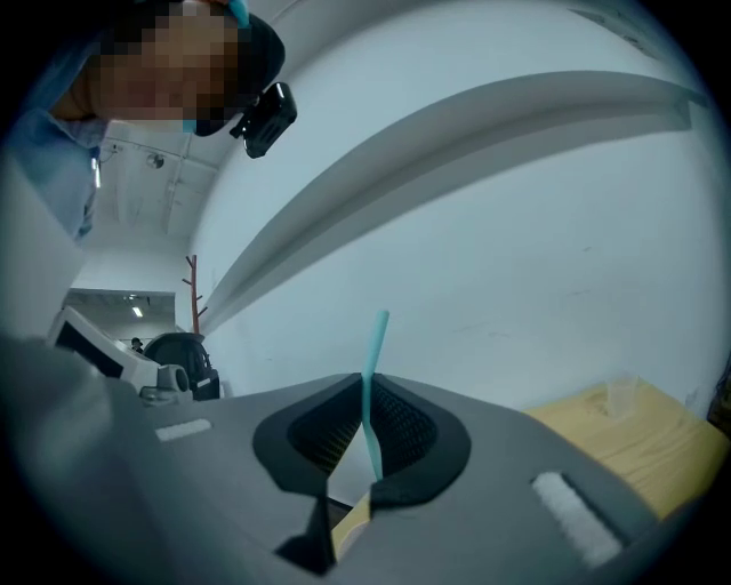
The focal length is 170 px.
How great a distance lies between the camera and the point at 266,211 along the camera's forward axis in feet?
1.785

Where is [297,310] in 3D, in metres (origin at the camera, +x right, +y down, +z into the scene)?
(-0.277, 0.081, 0.659)

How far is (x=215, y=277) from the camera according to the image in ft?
2.861

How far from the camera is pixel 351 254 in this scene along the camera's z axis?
0.536 meters

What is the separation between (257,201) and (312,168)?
0.343 metres

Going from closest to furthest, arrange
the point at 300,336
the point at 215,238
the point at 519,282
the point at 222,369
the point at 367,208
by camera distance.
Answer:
the point at 519,282 < the point at 367,208 < the point at 300,336 < the point at 215,238 < the point at 222,369

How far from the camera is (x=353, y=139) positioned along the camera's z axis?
0.356 meters

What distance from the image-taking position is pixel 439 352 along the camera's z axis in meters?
0.391

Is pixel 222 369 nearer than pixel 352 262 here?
No

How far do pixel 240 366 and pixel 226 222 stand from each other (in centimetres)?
95.3

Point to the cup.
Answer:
[618,397]

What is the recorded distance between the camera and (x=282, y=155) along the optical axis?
537 mm

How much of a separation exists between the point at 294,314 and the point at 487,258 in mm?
681

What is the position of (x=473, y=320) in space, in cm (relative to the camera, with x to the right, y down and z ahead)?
(24.5, 7.1, 35.7)

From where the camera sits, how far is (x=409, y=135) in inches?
13.40

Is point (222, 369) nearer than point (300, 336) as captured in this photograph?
No

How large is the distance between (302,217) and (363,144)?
32.5cm

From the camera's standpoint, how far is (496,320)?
1.086 ft
